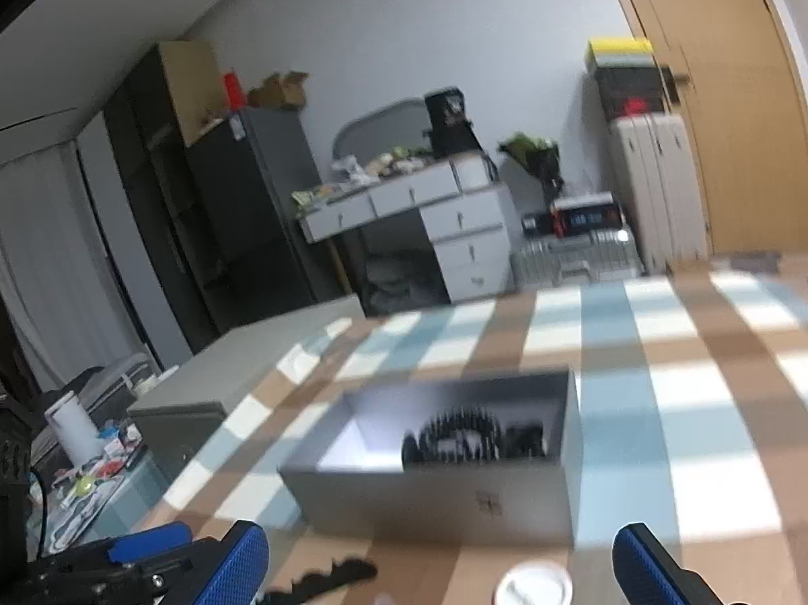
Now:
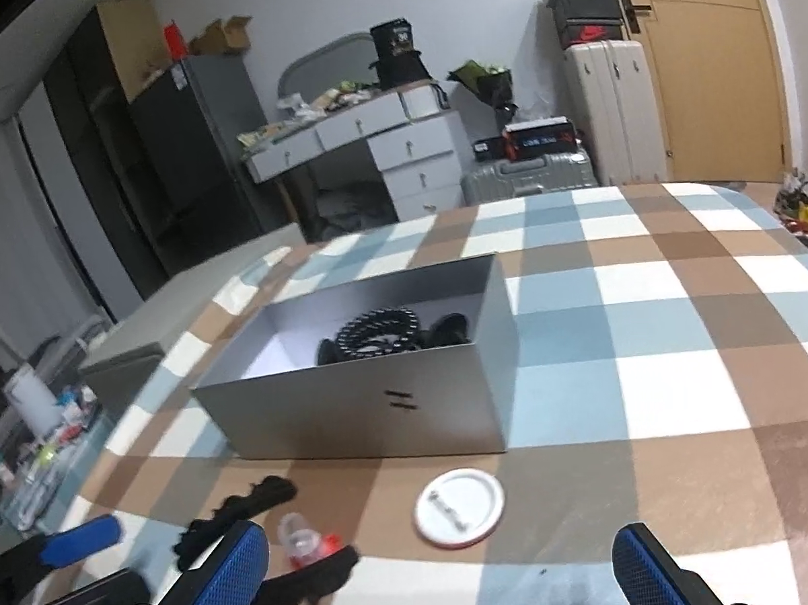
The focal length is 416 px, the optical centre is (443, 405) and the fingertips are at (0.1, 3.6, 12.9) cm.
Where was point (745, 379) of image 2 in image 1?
[780, 483]
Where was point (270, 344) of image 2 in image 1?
[347, 428]
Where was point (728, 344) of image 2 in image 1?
[768, 449]
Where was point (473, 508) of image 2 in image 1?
[547, 598]
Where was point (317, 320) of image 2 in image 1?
[395, 411]
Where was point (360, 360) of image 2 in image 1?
[449, 464]
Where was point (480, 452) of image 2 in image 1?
[550, 545]
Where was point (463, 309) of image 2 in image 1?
[539, 418]
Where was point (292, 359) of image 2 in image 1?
[369, 445]
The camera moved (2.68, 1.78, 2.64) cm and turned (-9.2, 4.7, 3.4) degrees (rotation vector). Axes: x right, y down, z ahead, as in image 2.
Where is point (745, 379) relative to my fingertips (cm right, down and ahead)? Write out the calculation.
Match in image 1: (780, 483)
Lens distortion: too large to triangulate
Depth by eye ≈ 18.1 cm
Right of the camera ≈ 16.3 cm
Down from the camera ≈ -1.4 cm
Offset = (right, down, depth) - fingertips = (16.3, -1.4, 18.1) - (0.1, 3.6, 12.9) = (16.2, -5.0, 5.2) cm
Between the fingers? no
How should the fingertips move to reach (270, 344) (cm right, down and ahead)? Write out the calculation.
Match in image 1: (347, 428)
Lens distortion: too large to triangulate
Depth by eye ≈ 29.4 cm
Right of the camera ≈ -13.1 cm
Down from the camera ≈ -4.6 cm
Offset = (right, down, depth) - fingertips = (-13.1, -4.6, 29.4) - (0.1, 3.6, 12.9) = (-13.2, -8.2, 16.5) cm
Between the fingers? no
